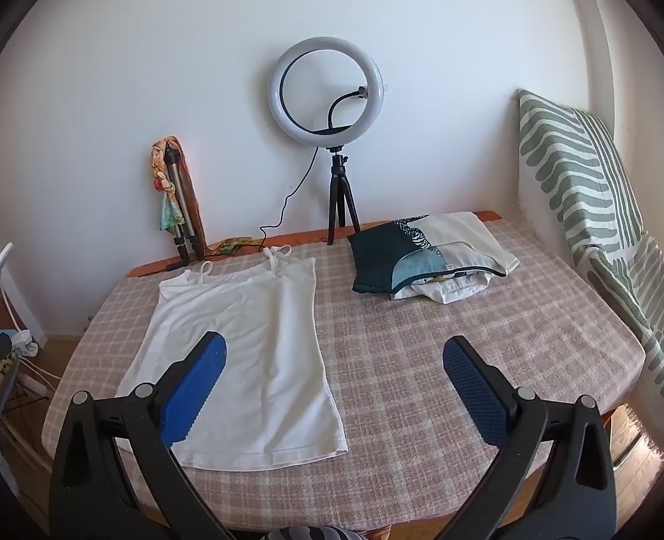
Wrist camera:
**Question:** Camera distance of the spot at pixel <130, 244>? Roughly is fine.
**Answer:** about 25 inches

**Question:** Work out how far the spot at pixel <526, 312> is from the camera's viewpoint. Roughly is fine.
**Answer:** about 14 inches

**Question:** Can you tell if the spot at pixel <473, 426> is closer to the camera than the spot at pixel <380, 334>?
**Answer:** yes

